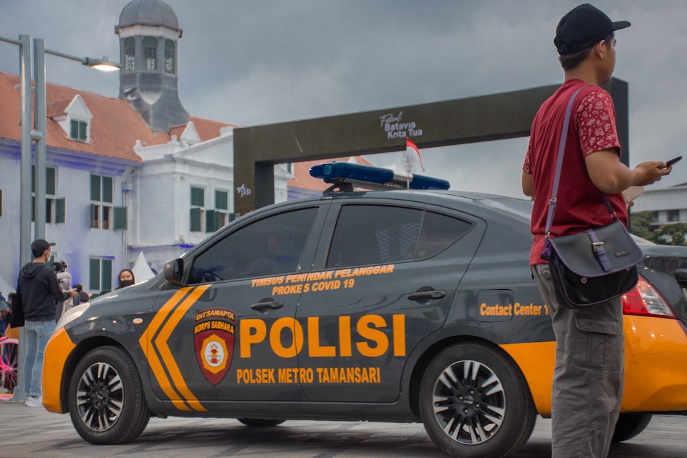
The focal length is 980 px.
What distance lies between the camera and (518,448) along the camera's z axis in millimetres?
5145

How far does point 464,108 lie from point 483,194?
855 centimetres

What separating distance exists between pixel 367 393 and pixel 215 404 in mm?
1181

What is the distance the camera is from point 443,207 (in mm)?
5844

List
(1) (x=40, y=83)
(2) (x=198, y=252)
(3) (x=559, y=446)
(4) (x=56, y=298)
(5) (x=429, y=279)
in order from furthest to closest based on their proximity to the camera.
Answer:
(1) (x=40, y=83) → (4) (x=56, y=298) → (2) (x=198, y=252) → (5) (x=429, y=279) → (3) (x=559, y=446)

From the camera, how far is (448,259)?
5617 millimetres

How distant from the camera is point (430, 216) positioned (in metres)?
5.87

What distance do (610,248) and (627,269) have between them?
0.29 ft

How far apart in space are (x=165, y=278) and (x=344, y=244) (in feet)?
4.44

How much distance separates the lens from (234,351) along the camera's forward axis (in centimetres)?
627

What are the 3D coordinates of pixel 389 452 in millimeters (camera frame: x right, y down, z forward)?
(284, 1388, 6098)

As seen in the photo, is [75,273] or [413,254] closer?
[413,254]

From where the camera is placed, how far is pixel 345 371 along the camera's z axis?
19.0 ft

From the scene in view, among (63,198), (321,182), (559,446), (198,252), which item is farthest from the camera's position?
(321,182)

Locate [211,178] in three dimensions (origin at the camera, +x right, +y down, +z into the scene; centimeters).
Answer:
(-599, -228, 4462)

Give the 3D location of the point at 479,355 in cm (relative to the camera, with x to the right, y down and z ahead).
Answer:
(73, 68, 527)

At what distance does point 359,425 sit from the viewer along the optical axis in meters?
8.05

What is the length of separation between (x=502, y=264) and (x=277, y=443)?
2.24 meters

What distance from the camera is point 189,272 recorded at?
22.2 feet

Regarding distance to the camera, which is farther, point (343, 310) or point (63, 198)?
point (63, 198)

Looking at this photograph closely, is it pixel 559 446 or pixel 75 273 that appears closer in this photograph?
pixel 559 446

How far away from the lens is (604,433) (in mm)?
3219

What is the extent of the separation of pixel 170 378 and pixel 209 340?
427mm
